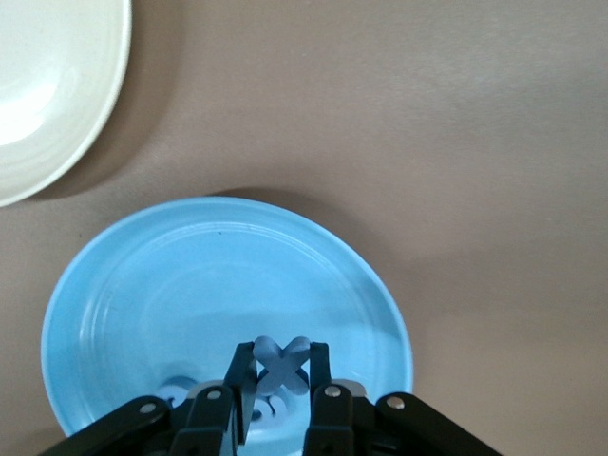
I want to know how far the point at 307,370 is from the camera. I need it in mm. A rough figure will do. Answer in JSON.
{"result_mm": 183}
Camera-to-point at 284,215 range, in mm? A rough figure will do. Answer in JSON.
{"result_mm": 175}
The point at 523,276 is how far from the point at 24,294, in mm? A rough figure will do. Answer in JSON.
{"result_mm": 292}
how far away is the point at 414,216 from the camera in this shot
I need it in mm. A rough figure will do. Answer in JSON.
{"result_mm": 200}
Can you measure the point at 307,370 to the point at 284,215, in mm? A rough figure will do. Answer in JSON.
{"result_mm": 78}
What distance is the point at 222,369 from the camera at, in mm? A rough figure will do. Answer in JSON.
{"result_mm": 219}
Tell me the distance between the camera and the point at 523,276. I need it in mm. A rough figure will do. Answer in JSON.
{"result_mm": 207}
